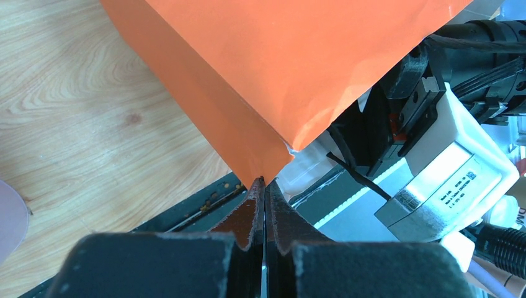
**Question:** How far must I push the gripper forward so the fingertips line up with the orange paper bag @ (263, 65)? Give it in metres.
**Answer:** 0.015 m

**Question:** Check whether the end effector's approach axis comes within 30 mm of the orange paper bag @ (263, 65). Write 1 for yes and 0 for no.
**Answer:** 0

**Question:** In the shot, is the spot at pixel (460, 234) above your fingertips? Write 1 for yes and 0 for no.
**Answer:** 0

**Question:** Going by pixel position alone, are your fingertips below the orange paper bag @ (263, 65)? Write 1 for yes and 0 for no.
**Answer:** 1

